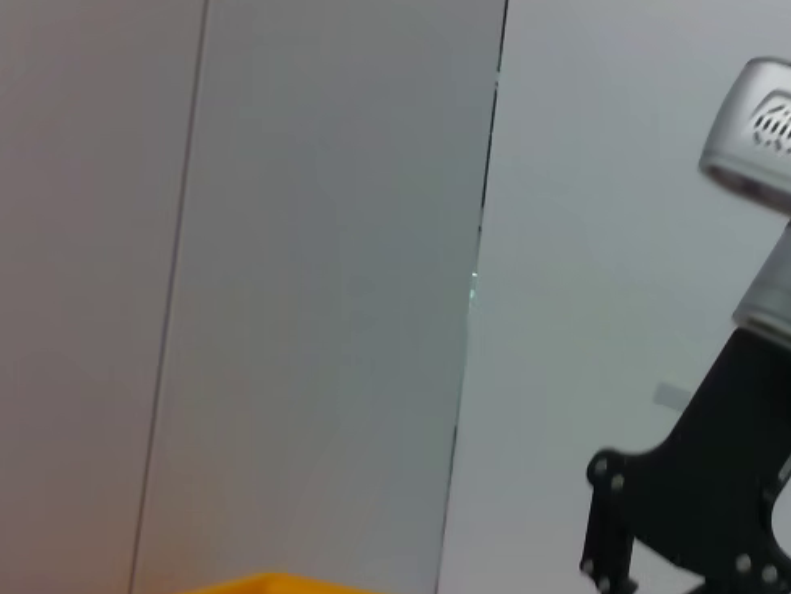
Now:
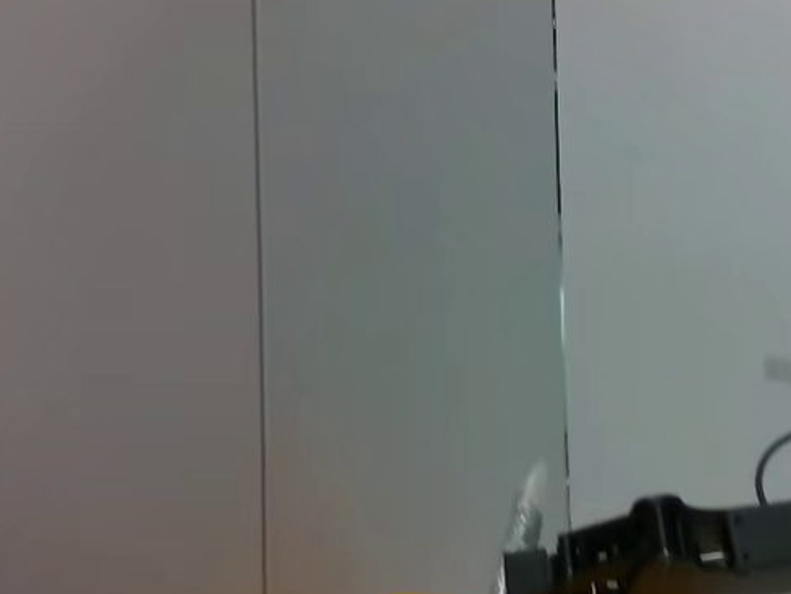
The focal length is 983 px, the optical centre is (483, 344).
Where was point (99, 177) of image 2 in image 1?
[24, 108]
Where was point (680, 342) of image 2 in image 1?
[579, 356]
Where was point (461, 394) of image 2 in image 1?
[361, 378]
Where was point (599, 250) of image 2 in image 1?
[515, 254]
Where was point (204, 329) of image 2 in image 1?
[111, 280]
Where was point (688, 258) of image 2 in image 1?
[599, 276]
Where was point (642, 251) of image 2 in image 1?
[557, 263]
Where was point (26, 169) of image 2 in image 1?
out of view
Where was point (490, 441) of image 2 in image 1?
[383, 428]
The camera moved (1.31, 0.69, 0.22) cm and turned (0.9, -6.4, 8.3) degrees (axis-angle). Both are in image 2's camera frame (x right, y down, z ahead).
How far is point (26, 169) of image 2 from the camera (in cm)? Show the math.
In image 1: out of view, so can't triangulate
Depth ~ 45.3 cm
